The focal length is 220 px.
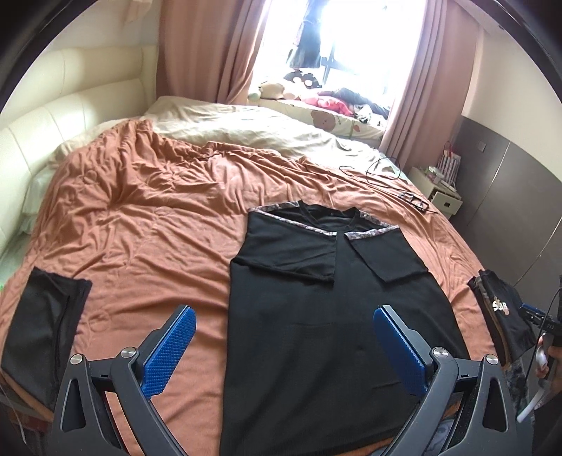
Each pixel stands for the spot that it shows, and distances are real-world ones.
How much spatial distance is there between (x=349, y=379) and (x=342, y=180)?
0.73 m

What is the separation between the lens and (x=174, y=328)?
90mm

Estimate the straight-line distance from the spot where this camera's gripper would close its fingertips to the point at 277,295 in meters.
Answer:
0.29

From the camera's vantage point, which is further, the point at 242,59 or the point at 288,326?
the point at 242,59

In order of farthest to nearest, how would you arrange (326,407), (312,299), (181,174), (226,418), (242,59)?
(242,59)
(181,174)
(312,299)
(326,407)
(226,418)

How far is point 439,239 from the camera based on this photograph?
2.329 ft

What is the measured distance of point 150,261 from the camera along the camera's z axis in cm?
41.4

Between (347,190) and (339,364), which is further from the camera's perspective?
(347,190)

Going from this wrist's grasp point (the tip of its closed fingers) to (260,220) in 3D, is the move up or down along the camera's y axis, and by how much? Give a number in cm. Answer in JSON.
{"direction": "up", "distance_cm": 9.8}

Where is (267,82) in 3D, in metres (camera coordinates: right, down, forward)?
(-0.110, -1.183, 1.274)

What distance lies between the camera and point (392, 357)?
0.276 feet

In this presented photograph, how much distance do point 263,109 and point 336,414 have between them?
1413 millimetres

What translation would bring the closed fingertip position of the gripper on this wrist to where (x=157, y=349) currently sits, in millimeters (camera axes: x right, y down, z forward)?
(-53, 10, -58)

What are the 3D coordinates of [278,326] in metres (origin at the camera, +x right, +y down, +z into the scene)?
(-0.007, 0.146, 0.361)

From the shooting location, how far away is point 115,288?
344 mm

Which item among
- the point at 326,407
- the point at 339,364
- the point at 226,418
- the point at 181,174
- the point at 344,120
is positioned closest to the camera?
the point at 226,418

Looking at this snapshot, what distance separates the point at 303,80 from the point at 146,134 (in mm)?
1653

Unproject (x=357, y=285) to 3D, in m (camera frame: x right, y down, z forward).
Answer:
(0.174, 0.098, 0.474)

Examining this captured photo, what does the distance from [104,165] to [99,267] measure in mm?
373

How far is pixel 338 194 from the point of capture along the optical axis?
0.74 m

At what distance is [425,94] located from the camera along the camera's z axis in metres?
1.11

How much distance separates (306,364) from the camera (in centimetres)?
31.5

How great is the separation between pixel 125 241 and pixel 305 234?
478 mm

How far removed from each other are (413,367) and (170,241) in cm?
52.9

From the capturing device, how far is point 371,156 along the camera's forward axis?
1.19 m

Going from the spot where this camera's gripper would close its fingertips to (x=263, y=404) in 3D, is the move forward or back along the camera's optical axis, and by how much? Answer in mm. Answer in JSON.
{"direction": "forward", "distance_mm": 122}

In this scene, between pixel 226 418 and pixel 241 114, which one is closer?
pixel 226 418
